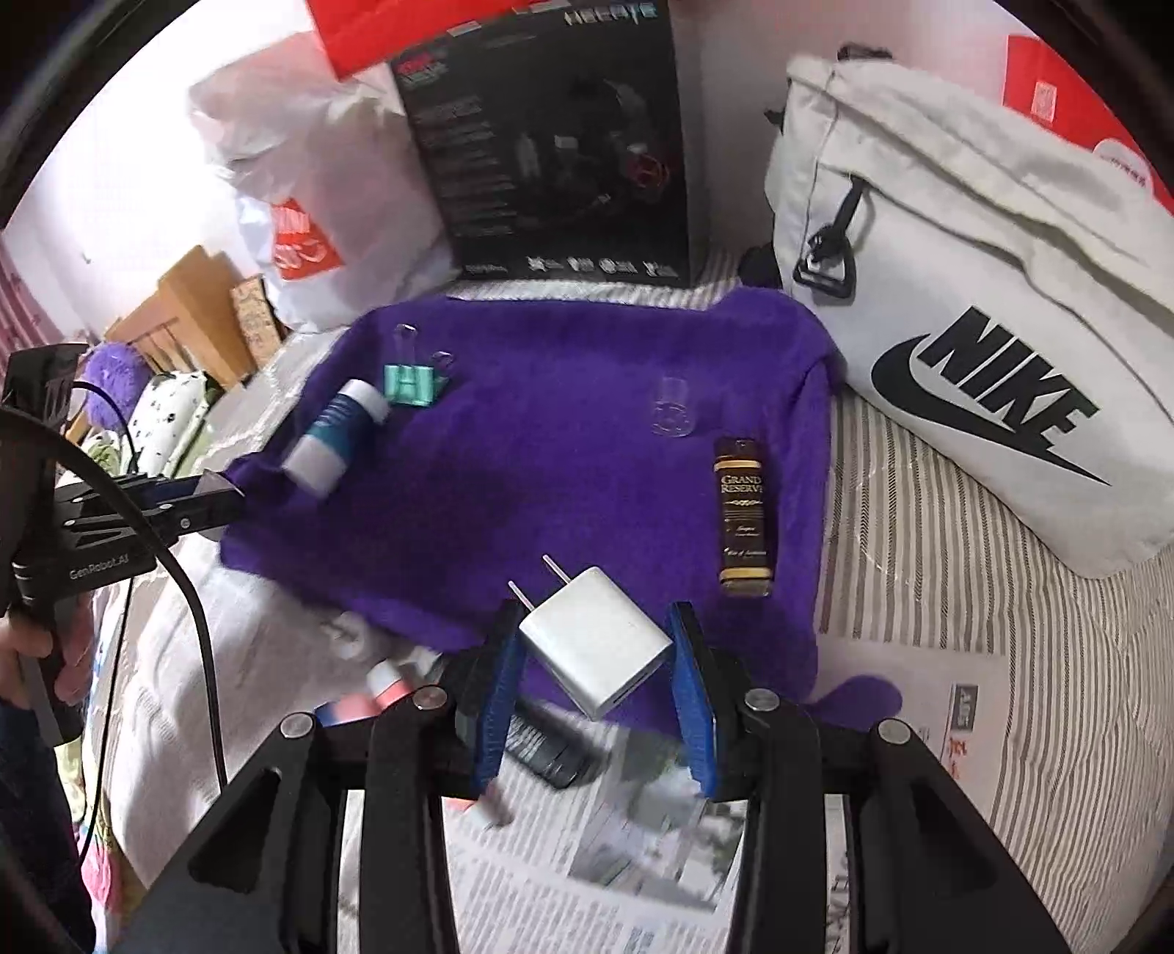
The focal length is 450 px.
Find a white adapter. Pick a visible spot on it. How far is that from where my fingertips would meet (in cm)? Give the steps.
Where the fingertips would meet: pixel (600, 624), depth ≈ 12.9 cm
White adapter: pixel (588, 634), depth ≈ 10.3 cm
Forward = object depth - fingertip depth = 10.3 - 12.9 = -2.6 cm
Right of the fingertips ≈ -0.3 cm
Down from the fingertips ≈ -0.5 cm
Total distance = √(forward² + right² + down²) = √((-2.6)² + (-0.3)² + (-0.5)²) = 2.7 cm
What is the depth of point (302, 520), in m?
0.244
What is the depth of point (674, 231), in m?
0.278
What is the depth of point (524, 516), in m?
0.221
